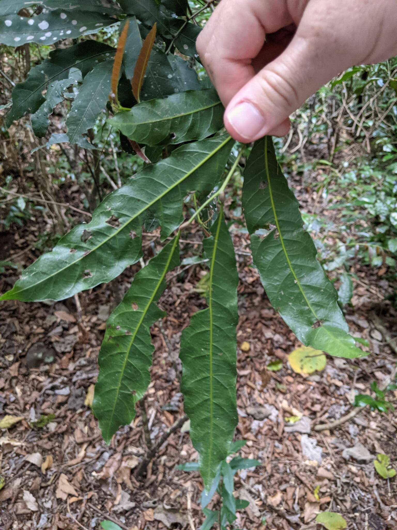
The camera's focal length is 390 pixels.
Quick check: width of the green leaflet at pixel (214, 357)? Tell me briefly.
About 29 millimetres.

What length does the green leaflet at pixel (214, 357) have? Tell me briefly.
Maybe 145 millimetres.

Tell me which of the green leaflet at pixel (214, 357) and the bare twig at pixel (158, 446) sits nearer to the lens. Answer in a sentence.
The nearer one is the green leaflet.

